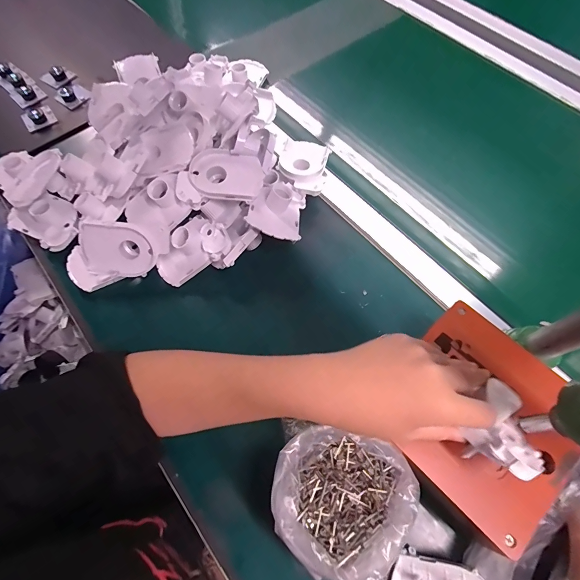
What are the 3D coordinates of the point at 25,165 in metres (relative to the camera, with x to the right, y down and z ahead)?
(-0.357, -0.168, 0.462)

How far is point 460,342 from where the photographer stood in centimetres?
32.4

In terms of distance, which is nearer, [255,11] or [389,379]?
[389,379]

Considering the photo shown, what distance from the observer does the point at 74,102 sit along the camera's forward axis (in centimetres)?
55.2

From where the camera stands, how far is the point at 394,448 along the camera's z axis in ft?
0.94

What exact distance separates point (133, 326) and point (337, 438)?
0.909ft

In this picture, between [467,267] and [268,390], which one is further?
[467,267]

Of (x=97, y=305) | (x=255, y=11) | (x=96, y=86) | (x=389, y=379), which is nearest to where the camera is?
(x=389, y=379)

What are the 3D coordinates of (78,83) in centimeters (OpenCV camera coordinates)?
(-35.5, -34.7, 57.6)

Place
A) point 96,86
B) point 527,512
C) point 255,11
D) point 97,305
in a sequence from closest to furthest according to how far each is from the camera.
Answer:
point 527,512, point 97,305, point 96,86, point 255,11

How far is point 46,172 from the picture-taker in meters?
0.45

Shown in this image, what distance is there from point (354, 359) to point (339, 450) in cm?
8.6

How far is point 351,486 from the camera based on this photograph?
0.28 meters

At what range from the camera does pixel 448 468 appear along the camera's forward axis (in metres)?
0.28

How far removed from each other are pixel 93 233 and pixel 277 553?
1.262 feet

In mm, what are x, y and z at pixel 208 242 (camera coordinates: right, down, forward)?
(-98, -58, 412)

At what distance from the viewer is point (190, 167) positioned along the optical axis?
418mm

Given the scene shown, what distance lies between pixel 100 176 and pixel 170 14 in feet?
4.48

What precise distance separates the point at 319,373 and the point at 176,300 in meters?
0.24

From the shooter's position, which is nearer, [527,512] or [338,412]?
[338,412]

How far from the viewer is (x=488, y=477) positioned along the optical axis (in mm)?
277

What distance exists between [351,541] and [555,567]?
0.19 m

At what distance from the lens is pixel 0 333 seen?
71.3 centimetres
